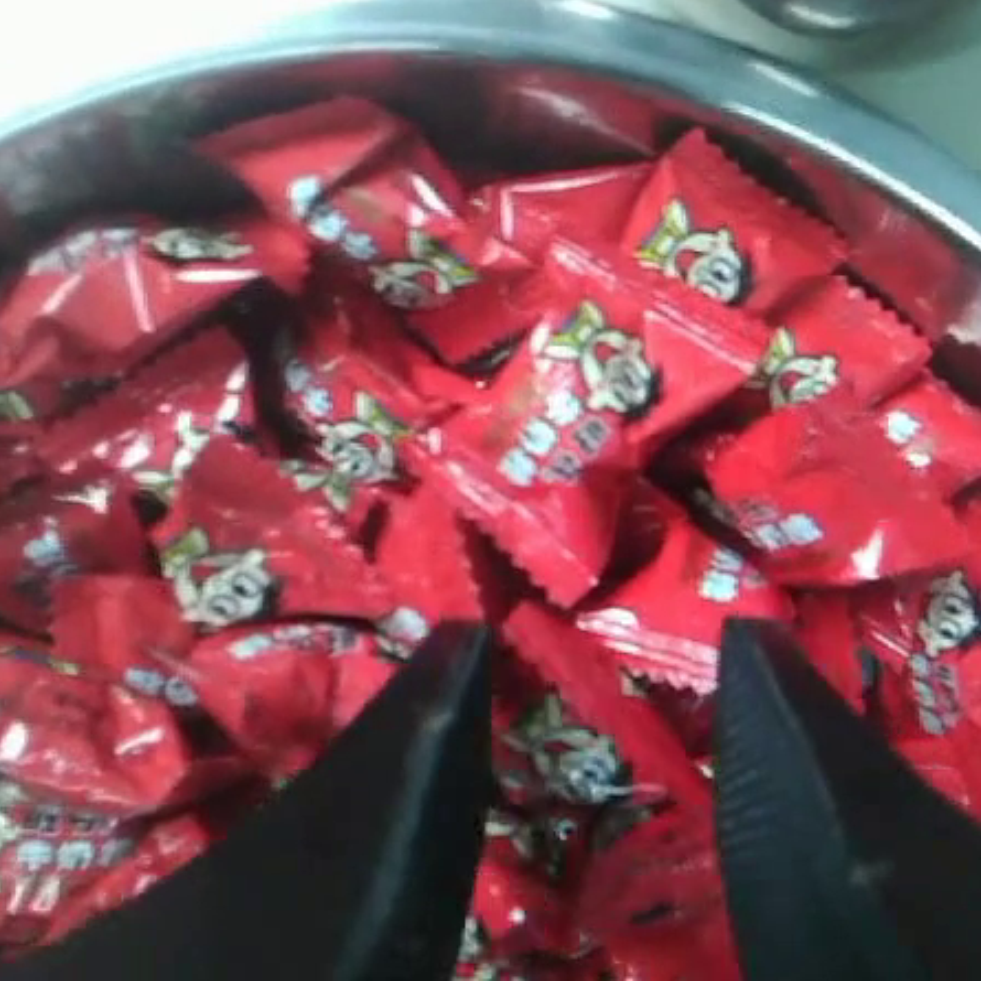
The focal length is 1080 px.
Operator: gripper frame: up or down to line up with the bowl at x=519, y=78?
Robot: up
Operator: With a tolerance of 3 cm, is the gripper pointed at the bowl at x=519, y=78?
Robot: nope
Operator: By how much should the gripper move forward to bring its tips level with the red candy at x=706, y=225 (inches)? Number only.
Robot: 1.5
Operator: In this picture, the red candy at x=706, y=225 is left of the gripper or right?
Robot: right
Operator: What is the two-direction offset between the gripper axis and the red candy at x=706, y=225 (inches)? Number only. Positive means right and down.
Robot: (0.5, -1.8)
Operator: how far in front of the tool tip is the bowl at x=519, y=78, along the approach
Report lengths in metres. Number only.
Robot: 0.037
